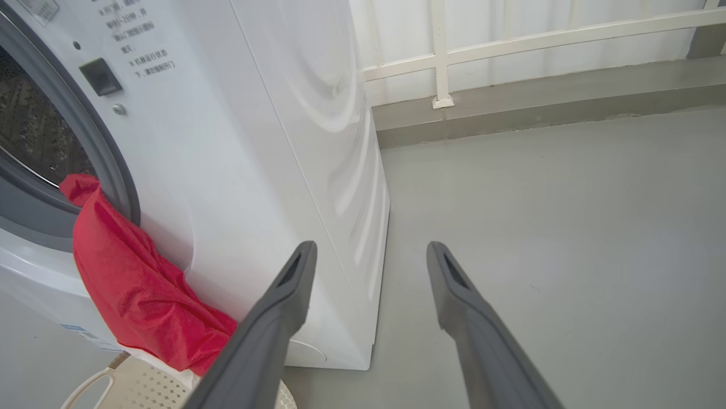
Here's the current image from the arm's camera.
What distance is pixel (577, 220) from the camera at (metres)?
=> 0.560 m
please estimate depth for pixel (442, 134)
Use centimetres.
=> 93.1 cm
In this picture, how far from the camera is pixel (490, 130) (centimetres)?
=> 89.8 cm
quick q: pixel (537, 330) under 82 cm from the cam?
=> yes
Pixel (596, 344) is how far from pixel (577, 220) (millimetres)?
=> 262 mm
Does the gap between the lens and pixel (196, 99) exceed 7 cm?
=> yes
